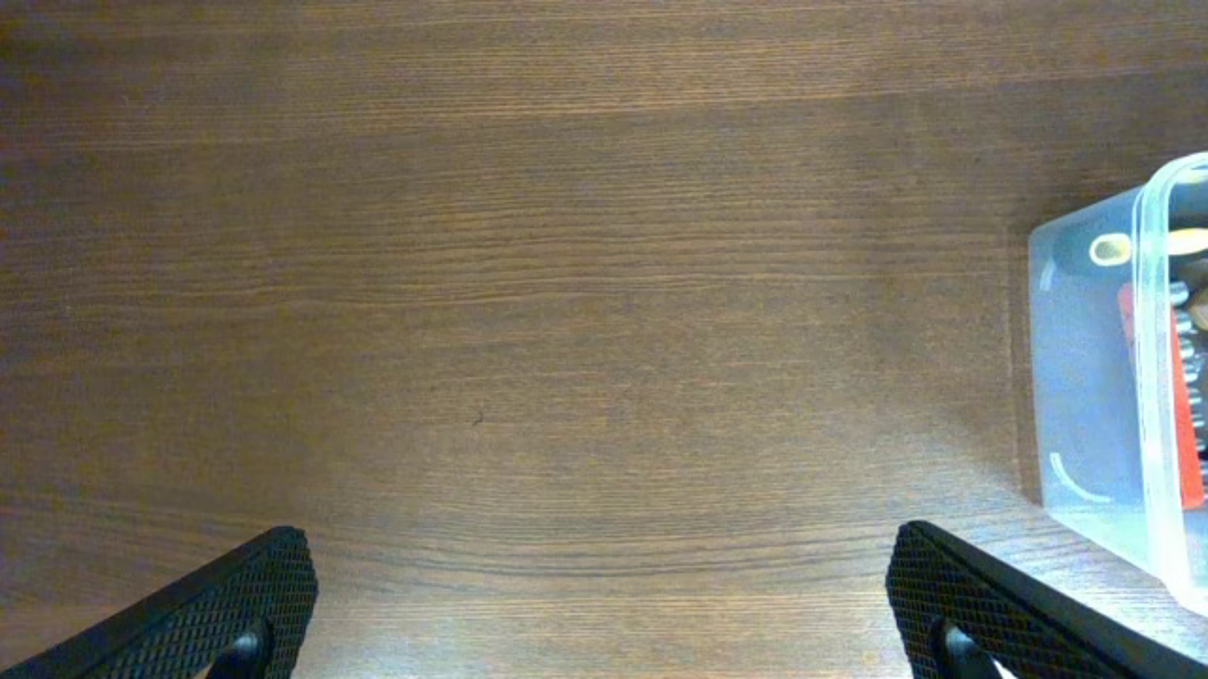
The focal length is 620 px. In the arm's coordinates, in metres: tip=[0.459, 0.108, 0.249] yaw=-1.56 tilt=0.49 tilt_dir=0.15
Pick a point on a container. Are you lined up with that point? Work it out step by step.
Container: at (1105, 376)
Going straight down, the gripper lands at: (637, 411)
Gap right in the picture ≈ 0.229 m
Gap up in the picture ≈ 0.024 m
Picture right, in the arm's axes = (cos(yaw), sin(yaw)) = (cos(-1.56), sin(-1.56)) = (0.011, -1.000)
Picture up, in the arm's axes = (-sin(yaw), cos(yaw)) = (1.000, 0.011)
Move = gap right × picture right + gap up × picture up = 0.229 × (0.011, -1.000) + 0.024 × (1.000, 0.011) = (0.027, -0.229) m
Target = tip + move = (0.459, 0.108) + (0.027, -0.229) = (0.486, -0.121) m
Length of the move = √(0.027² + (-0.229)²) = 0.231 m
Lined up (within 0.02 m)? 0.231 ≥ 0.02, so no
